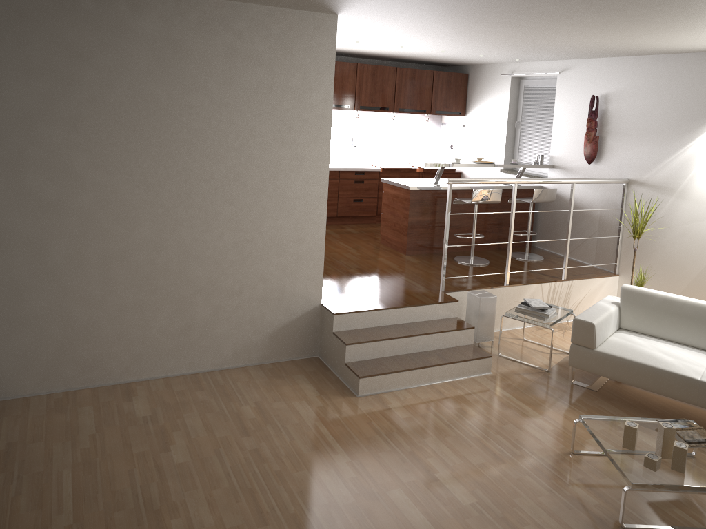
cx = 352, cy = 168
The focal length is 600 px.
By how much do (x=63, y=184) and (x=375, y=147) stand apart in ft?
18.3

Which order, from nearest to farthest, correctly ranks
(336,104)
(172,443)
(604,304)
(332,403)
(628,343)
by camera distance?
(172,443), (332,403), (628,343), (604,304), (336,104)

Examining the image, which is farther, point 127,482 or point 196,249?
point 196,249

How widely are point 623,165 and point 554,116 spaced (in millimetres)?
1184

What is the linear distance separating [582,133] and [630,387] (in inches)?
123

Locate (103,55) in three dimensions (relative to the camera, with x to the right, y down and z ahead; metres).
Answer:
(-1.68, -0.76, 4.06)

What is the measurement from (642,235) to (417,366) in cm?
314

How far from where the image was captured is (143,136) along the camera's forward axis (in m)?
4.23

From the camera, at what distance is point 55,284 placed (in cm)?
410

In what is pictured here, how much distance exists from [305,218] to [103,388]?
1893 millimetres

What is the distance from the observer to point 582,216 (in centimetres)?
700

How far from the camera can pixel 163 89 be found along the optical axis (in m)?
4.26

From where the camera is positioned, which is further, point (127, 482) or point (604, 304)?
point (604, 304)

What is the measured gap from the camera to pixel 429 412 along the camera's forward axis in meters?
4.22

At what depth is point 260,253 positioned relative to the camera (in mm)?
4718

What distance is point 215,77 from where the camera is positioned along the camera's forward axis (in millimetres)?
4405

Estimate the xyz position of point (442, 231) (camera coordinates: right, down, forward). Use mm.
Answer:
(1046, 735, 7022)

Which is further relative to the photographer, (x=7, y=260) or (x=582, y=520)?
(x=7, y=260)

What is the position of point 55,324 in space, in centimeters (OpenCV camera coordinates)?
(-203, 107, 413)

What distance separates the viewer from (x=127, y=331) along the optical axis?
14.3ft

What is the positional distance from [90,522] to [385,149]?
22.4 feet

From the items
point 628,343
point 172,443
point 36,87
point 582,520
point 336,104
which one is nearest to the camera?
point 582,520

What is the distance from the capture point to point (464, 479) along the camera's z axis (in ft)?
11.4
